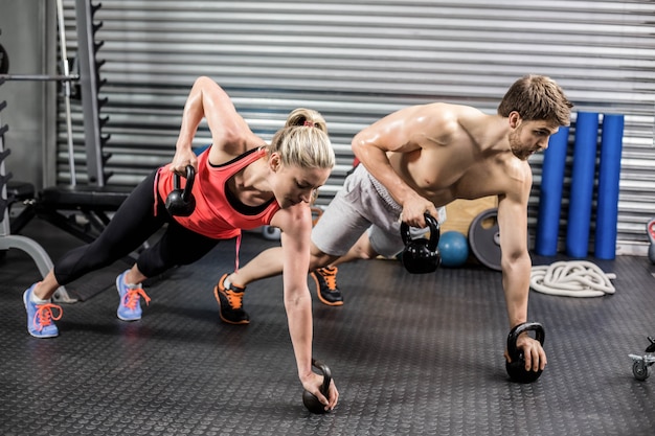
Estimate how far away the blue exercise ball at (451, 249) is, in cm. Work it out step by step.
Endpoints: (452, 230), (452, 268)
Actual span ≈ 22.0 cm
Apparent span = 268 − 230 = 38 px
Focal length ≈ 780 px
Depth = focal length × actual span ÷ apparent span = 780 × 22.0 ÷ 38 = 451.6 cm
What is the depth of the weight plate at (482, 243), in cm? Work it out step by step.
Endpoints: (490, 208), (496, 271)
Actual span ≈ 37.5 cm
Apparent span = √((496 − 490)² + (271 − 208)²) = 63 px
Depth = focal length × actual span ÷ apparent span = 780 × 37.5 ÷ 63 = 464.3 cm
